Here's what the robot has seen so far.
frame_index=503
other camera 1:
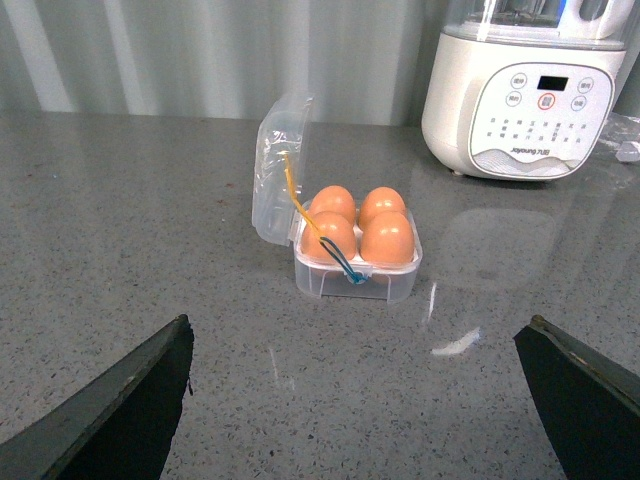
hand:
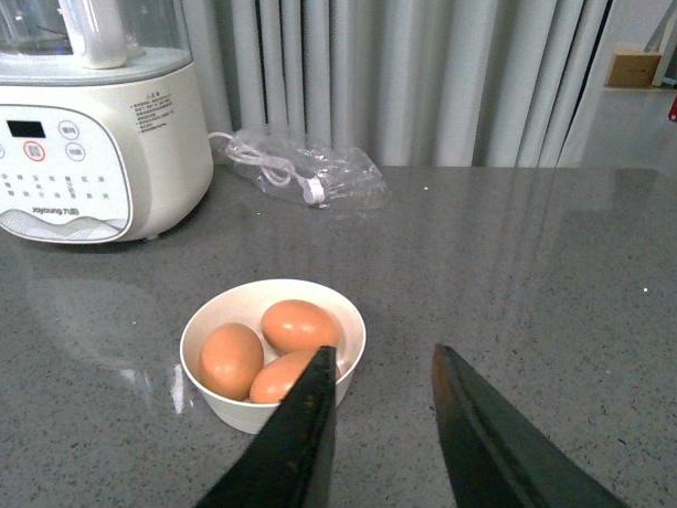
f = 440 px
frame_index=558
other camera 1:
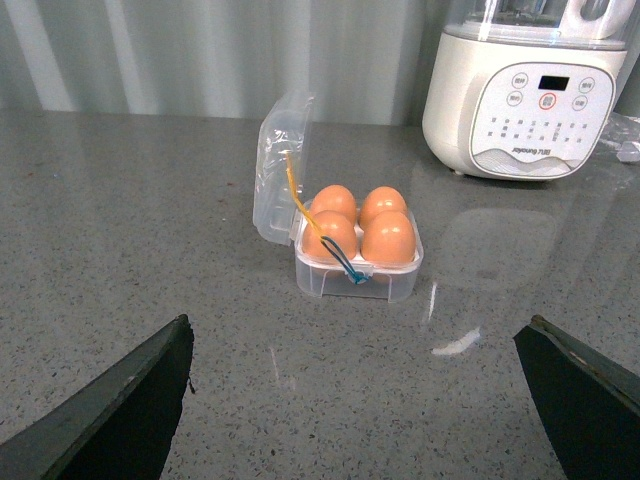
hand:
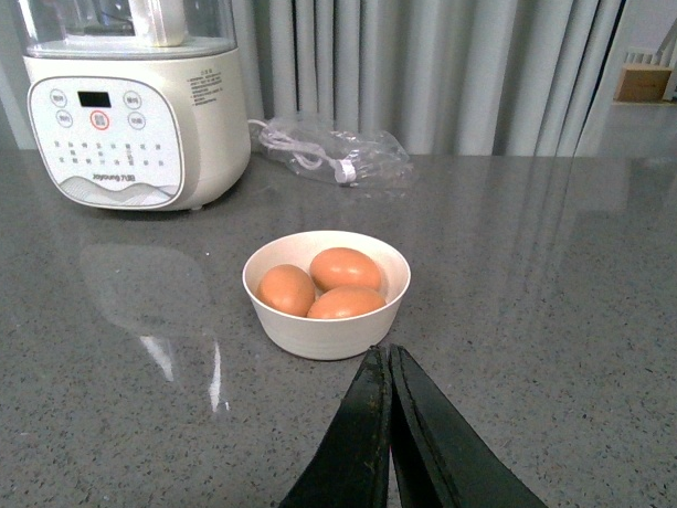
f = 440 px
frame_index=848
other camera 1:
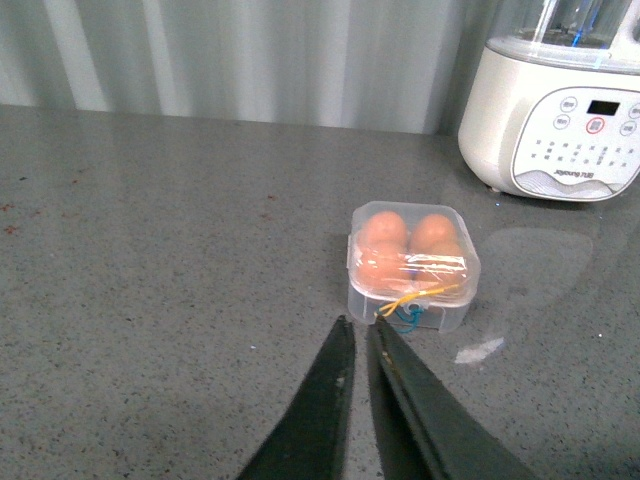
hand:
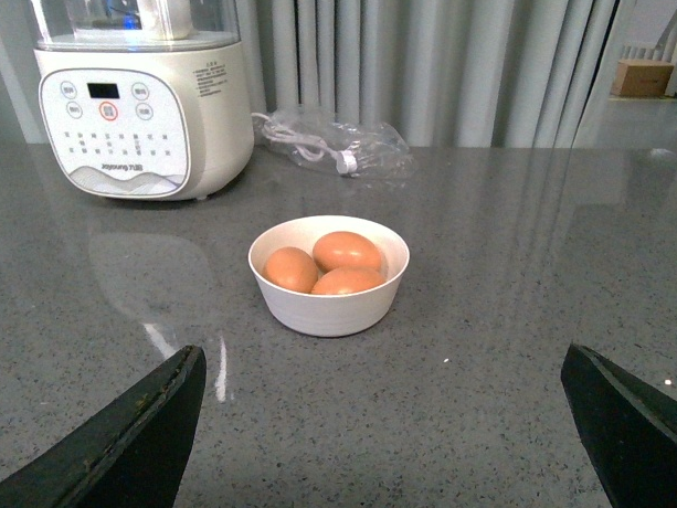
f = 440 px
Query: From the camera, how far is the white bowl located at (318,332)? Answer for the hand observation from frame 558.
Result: 27.4 centimetres
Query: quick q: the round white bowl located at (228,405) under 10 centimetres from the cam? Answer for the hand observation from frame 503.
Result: no
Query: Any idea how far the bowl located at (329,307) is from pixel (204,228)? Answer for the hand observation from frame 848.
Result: 23.1 centimetres
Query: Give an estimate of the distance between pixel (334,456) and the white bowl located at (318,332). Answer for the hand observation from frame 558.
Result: 20.9 centimetres
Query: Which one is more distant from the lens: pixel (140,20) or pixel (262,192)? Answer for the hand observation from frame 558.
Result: pixel (262,192)
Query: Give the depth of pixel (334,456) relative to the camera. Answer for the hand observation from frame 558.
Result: 6.6 centimetres
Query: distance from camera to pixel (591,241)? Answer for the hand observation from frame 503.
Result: 49.0 centimetres
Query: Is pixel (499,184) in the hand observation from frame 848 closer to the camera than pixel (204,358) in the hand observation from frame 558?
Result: no
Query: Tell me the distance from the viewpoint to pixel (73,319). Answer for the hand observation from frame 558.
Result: 33.9 centimetres
